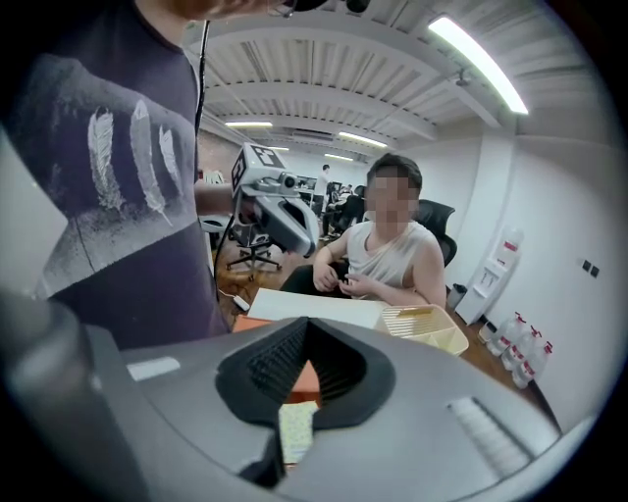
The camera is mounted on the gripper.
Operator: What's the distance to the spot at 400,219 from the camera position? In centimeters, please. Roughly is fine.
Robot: It's 45 centimeters away.
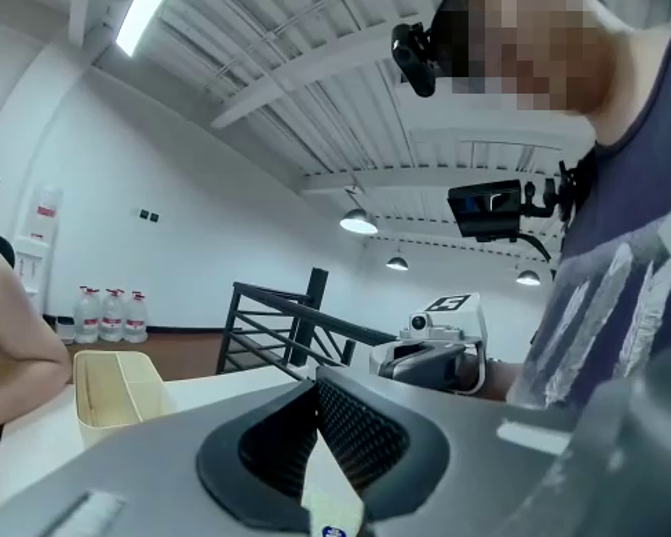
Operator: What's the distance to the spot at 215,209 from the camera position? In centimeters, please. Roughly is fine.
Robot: It's 218 centimeters away.
